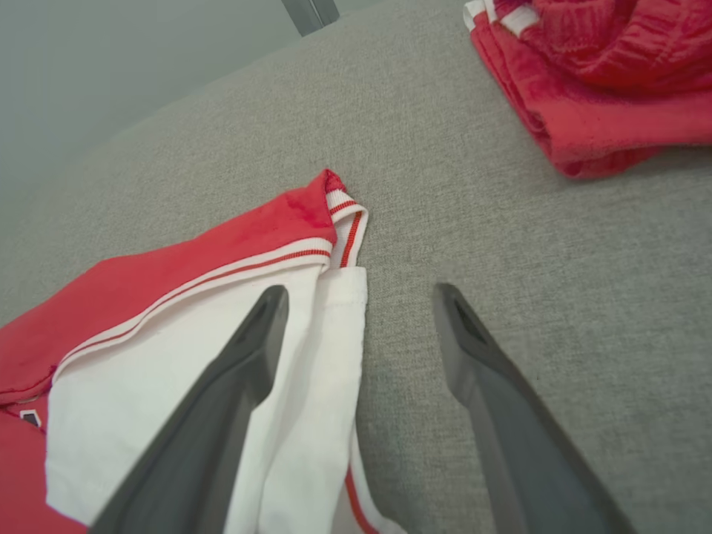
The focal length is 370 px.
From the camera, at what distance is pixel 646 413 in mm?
104

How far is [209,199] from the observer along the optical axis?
0.221 meters

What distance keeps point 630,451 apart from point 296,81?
264 millimetres

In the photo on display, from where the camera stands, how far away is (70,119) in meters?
0.594

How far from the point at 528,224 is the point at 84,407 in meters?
0.223

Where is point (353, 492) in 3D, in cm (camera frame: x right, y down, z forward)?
(-0.1, 7.2, 11.6)

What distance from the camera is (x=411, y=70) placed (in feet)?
0.669

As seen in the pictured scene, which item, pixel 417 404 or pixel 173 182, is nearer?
pixel 417 404

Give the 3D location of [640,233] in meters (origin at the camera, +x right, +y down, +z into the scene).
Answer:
(0.096, -0.011, 0.123)

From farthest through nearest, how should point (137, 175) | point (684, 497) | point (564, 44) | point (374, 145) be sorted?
1. point (137, 175)
2. point (374, 145)
3. point (564, 44)
4. point (684, 497)

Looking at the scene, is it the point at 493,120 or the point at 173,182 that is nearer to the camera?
the point at 493,120

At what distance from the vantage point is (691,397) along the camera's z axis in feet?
0.332

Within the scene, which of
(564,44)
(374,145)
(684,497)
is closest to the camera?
(684,497)

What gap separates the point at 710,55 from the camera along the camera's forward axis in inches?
4.44

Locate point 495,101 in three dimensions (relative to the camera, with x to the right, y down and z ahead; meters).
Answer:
(0.065, -0.077, 0.169)

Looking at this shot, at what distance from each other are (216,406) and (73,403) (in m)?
0.172

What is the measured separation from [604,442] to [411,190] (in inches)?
4.44

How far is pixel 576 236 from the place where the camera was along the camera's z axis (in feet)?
0.425

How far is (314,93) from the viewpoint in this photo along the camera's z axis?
23.3 centimetres

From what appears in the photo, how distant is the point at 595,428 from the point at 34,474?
254 millimetres

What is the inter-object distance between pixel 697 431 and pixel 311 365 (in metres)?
0.119

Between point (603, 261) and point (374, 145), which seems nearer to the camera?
point (603, 261)

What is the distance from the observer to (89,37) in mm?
491
